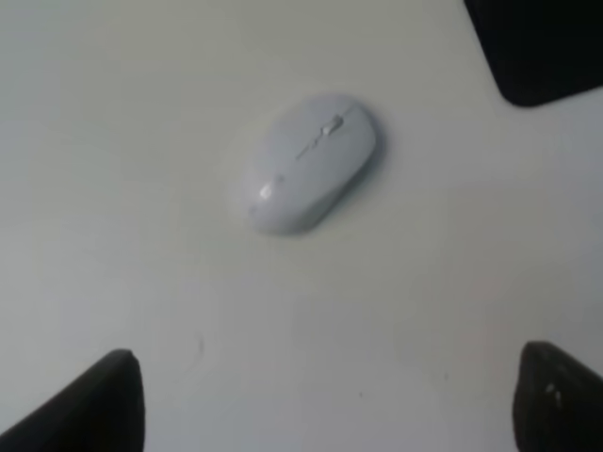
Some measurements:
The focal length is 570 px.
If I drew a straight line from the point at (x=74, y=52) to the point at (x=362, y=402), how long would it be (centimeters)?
30.2
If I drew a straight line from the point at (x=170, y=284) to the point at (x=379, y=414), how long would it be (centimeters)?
15.1
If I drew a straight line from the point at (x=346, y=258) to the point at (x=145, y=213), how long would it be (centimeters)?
13.3
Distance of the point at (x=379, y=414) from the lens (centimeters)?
34.2
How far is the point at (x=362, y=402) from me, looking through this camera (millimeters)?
344
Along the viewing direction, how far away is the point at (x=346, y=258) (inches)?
14.1
